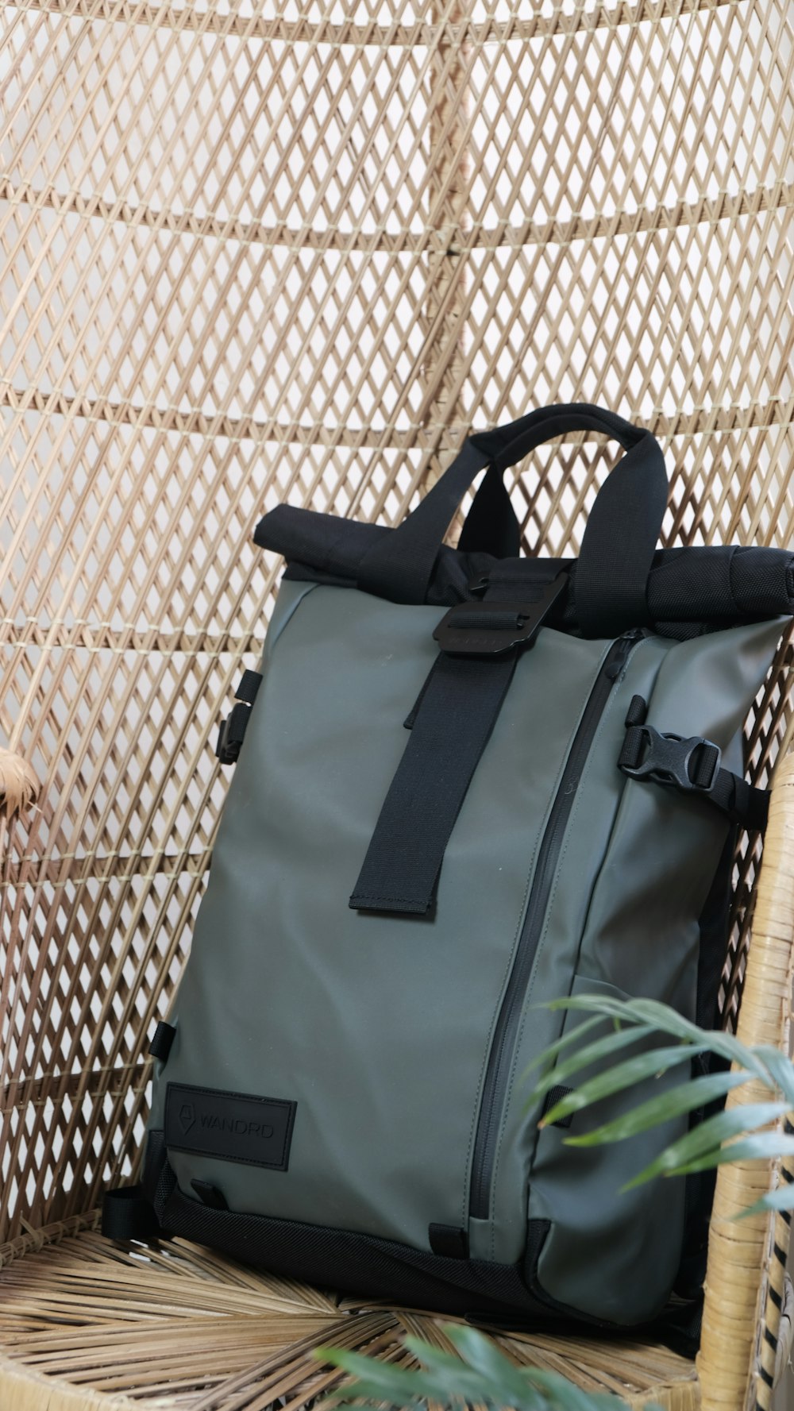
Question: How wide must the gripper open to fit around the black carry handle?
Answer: 0.15 metres.

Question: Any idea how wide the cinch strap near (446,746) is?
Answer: 0.05 metres.

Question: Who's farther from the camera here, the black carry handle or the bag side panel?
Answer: The black carry handle.

